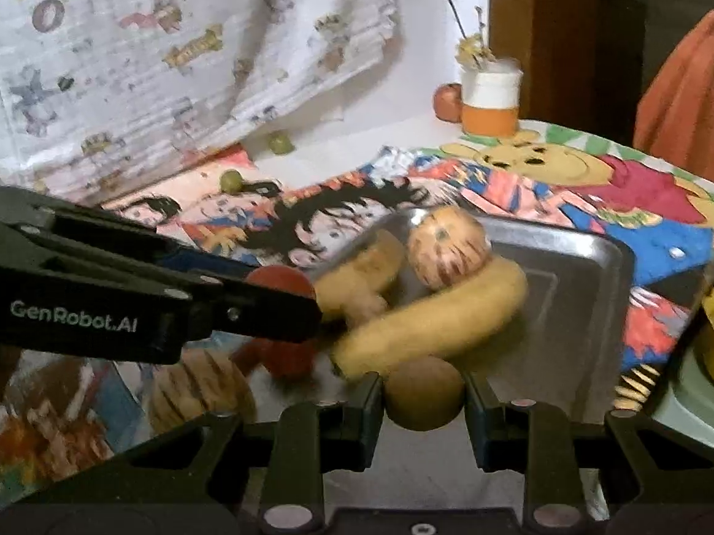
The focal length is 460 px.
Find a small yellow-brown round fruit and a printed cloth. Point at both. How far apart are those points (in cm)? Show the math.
Small yellow-brown round fruit: at (423, 389), depth ≈ 13.1 cm
Printed cloth: at (150, 8), depth ≈ 34.2 cm
Difference in the image plane ≈ 40.6 cm
Depth difference = 34.2 - 13.1 = 21.1 cm
Total distance = √(difference in the image plane² + depth difference²) = √(40.6² + 21.1²) = 45.8 cm
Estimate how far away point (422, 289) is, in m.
0.306
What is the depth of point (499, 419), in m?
0.104
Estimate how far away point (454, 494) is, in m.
0.177
